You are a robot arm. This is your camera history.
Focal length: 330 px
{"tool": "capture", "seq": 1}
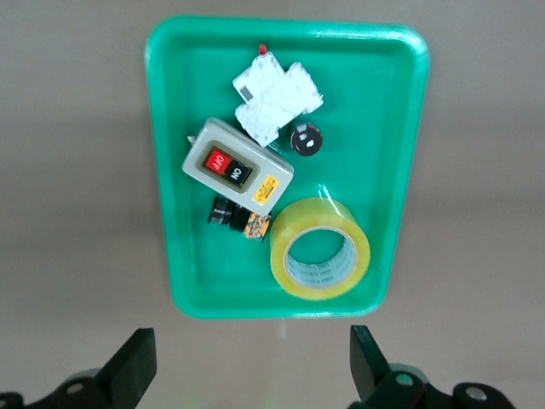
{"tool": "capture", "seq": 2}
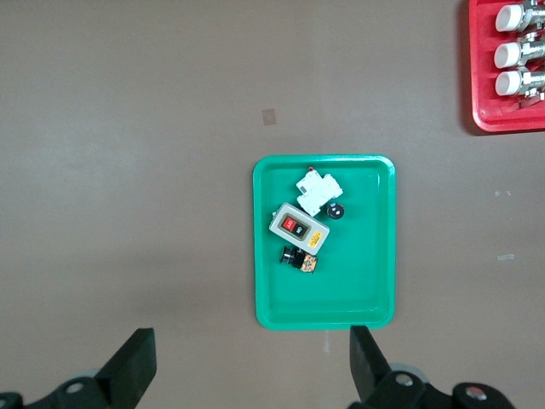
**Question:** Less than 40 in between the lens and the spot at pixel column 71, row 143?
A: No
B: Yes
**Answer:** B: Yes

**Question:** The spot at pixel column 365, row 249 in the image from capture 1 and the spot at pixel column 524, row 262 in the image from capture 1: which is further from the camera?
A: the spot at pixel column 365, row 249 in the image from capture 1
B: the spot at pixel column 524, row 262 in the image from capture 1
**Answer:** B: the spot at pixel column 524, row 262 in the image from capture 1

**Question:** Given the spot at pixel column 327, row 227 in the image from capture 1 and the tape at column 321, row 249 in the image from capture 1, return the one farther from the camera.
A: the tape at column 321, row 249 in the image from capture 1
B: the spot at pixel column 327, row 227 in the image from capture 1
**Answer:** A: the tape at column 321, row 249 in the image from capture 1

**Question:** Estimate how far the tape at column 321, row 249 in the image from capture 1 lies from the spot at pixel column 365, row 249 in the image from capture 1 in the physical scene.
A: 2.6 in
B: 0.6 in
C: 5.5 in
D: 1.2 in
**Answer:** A: 2.6 in

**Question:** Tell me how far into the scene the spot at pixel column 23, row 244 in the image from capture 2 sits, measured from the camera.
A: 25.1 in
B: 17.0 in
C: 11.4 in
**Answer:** A: 25.1 in

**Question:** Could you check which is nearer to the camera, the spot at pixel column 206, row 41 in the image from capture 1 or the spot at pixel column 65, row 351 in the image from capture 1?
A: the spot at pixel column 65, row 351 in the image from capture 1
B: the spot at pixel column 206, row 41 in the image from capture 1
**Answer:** B: the spot at pixel column 206, row 41 in the image from capture 1

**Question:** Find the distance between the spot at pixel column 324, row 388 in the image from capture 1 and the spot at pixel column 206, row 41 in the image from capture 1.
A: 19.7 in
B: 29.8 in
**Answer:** A: 19.7 in

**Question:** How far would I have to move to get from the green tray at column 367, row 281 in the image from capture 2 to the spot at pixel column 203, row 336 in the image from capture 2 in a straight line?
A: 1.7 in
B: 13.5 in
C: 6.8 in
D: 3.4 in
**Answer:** B: 13.5 in

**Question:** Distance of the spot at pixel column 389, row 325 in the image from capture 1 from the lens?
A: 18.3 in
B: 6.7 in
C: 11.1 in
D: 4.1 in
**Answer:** A: 18.3 in

